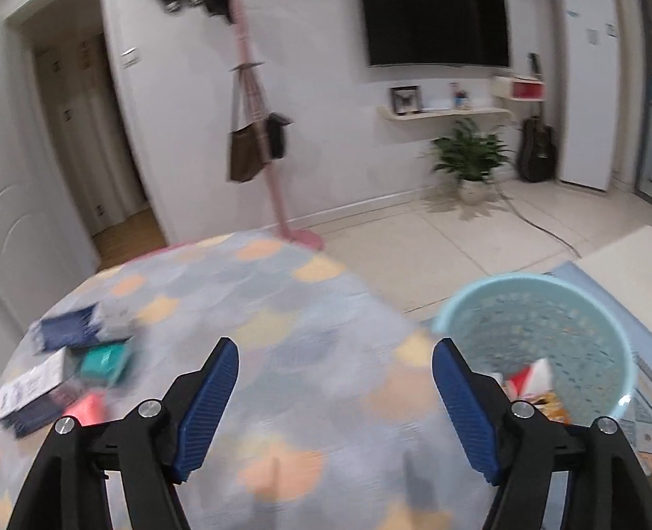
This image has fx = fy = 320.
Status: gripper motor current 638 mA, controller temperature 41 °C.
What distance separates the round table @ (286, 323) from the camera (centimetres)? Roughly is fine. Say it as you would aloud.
Twenty-eight centimetres
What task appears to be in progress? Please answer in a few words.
Possibly clearing items into a basket
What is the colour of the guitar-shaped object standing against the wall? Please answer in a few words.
Black
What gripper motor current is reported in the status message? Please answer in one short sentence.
The reported gripper motor current is 638 mA.
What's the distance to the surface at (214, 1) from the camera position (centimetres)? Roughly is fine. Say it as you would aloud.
One hundred centimetres
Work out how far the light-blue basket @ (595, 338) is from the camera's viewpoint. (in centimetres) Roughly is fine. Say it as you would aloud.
Thirty-one centimetres
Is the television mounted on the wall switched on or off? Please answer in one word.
Off
